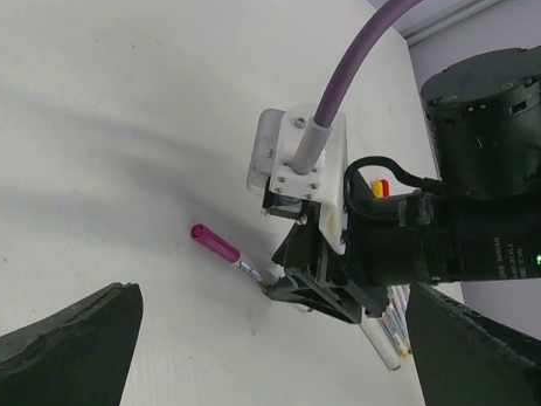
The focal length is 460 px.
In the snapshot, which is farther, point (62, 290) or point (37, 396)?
point (62, 290)

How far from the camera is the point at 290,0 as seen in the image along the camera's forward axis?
1.810ft

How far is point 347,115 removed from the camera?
592 millimetres

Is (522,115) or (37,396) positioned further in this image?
(522,115)

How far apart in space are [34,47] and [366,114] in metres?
0.46

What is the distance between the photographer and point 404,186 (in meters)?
0.69

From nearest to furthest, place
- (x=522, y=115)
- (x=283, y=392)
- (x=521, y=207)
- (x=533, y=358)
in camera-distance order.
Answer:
(x=533, y=358)
(x=522, y=115)
(x=521, y=207)
(x=283, y=392)

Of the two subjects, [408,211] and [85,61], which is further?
[85,61]

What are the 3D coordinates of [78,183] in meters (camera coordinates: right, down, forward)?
(-0.111, -0.011, 0.267)

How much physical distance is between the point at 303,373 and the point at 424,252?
0.567 feet

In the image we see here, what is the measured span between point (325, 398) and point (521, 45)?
0.73 m

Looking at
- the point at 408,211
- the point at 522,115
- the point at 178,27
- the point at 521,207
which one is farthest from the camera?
the point at 178,27

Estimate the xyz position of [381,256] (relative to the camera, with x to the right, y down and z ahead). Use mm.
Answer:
(67, 33, 277)

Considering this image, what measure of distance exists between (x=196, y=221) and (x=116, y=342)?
0.21 m

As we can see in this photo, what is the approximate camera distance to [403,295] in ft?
1.84

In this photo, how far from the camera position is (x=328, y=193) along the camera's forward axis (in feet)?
0.74

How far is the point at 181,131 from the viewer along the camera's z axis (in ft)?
1.14

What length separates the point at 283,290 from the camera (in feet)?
1.13

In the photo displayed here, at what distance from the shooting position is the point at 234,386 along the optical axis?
1.028 feet

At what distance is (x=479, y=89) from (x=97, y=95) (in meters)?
0.22

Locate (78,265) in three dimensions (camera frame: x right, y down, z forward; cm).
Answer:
(-10.6, 3.4, 25.1)

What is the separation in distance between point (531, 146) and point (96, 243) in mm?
232

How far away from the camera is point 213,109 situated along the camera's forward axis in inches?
15.07
